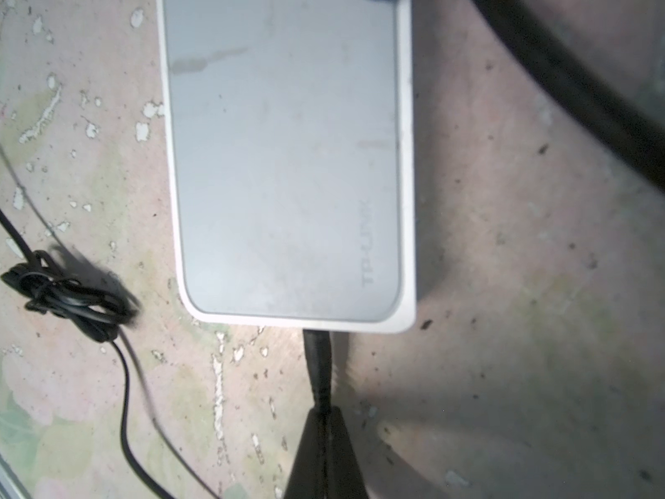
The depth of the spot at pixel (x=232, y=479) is 0.109 metres.
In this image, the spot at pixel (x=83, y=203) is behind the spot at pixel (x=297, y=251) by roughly 0.054 metres.
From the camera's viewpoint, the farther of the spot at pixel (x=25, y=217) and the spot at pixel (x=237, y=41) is the spot at pixel (x=25, y=217).
